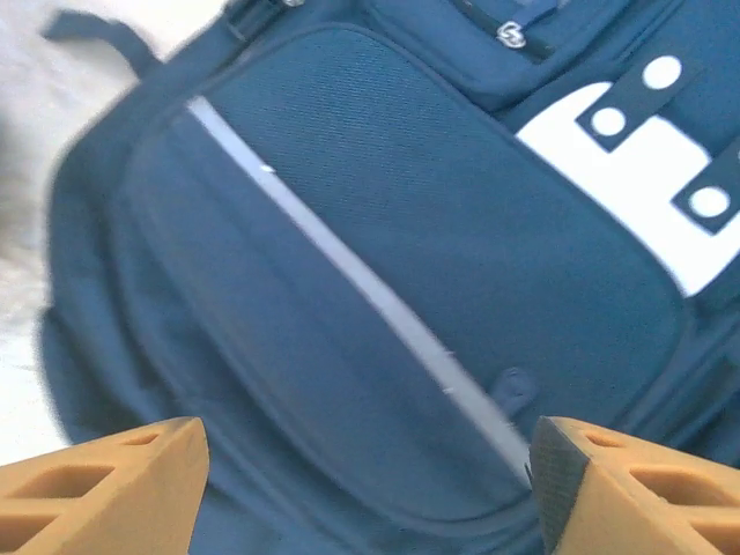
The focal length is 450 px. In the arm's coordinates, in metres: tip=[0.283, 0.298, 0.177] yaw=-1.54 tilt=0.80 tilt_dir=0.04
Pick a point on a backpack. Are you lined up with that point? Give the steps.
Backpack: at (368, 236)
Going straight down, the gripper lands at: (380, 444)
Offset right in the image ~ -0.004 m
Offset up in the image ~ 0.083 m
Image right, in the arm's axes = (cos(yaw), sin(yaw)) = (cos(-1.54), sin(-1.54)) = (0.031, -1.000)
Image up, in the arm's axes = (-sin(yaw), cos(yaw)) = (1.000, 0.031)
Move = offset right * image right + offset up * image up = -0.004 * (0.031, -1.000) + 0.083 * (1.000, 0.031) = (0.083, 0.007) m
New position = tip + move = (0.283, 0.298) + (0.083, 0.007) = (0.366, 0.305) m
Length of the move = sqrt(0.083**2 + 0.007**2) = 0.083 m
Lined up (within 0.02 m)? 0.083 >= 0.02, so no
